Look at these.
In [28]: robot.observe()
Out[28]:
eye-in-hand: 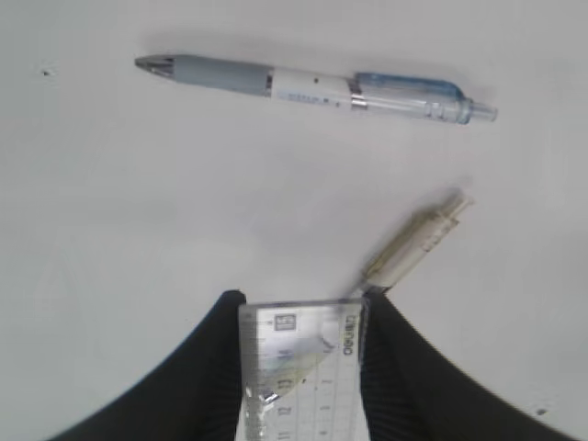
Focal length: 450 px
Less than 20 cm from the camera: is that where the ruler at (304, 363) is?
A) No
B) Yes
B

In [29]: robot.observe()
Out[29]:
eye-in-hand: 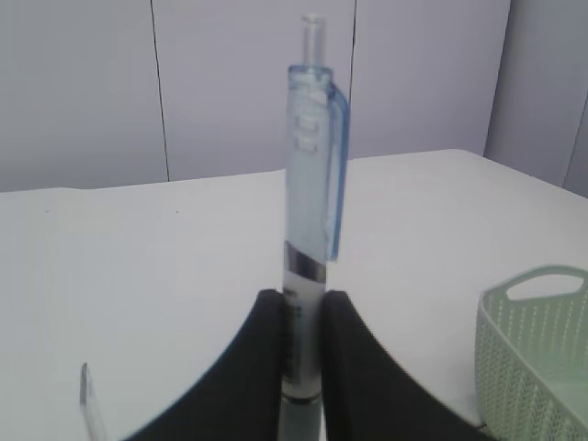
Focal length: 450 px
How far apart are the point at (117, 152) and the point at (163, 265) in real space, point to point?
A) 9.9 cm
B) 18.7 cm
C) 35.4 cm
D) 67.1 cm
C

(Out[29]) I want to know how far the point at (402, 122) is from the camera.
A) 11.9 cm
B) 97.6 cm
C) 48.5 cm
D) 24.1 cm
B

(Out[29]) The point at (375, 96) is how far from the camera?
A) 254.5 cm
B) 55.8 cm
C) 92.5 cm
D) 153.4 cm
C

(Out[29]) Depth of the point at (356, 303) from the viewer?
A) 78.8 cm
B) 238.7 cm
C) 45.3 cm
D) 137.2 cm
C

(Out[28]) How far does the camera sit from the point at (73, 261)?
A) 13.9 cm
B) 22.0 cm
B

